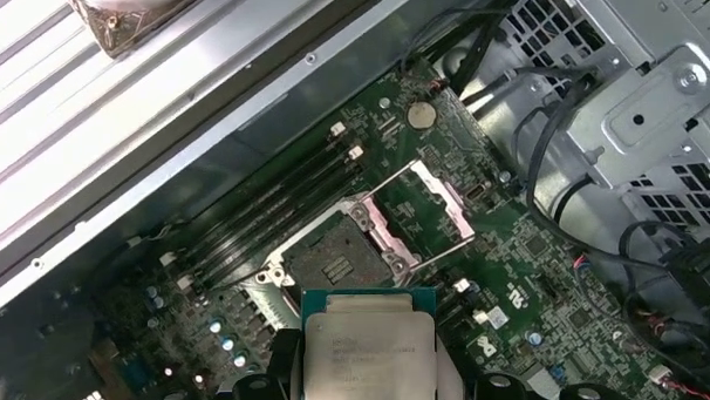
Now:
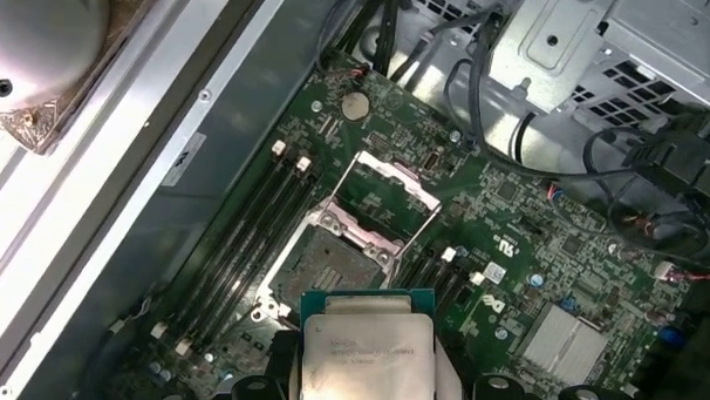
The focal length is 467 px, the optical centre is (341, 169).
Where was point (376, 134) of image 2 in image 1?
[431, 148]
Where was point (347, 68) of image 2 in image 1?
[426, 77]
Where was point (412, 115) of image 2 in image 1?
[472, 143]
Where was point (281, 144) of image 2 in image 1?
[341, 127]
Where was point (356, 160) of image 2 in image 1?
[409, 166]
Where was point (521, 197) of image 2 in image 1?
[547, 256]
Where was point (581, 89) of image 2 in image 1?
[643, 175]
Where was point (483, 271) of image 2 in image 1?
[487, 312]
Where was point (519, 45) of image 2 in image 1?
[605, 113]
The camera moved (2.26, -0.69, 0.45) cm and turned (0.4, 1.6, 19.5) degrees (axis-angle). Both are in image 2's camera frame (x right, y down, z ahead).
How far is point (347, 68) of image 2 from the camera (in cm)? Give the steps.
Same point in image 1: (426, 77)
Lens distortion: small
Corrected for the turn = (426, 77) rotated by (-0.4, -1.6, -19.5) degrees = (378, 60)
Parallax in x = 378 - 347 = 31 px
Pixels from centre = 378 - 341 = 37 px
Depth = (focal length × move right - pixels from centre × move ahead) / parallax = (467 × 2.26 - 37 × 0.45) / 31 = (1055.42 - 16.65) / 31 = 1038.77 / 31 = 33.5 cm
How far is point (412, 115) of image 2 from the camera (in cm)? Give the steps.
Same point in image 1: (472, 143)
Lens distortion: small
Corrected for the turn = (472, 143) rotated by (-0.4, -1.6, -19.5) degrees = (443, 107)
Parallax in x = 443 - 412 = 31 px
Pixels from centre = 443 - 341 = 102 px
Depth = (focal length × move right - pixels from centre × move ahead) / parallax = (467 × 2.26 - 102 × 0.45) / 31 = (1055.42 - 45.9) / 31 = 1009.52 / 31 = 32.6 cm
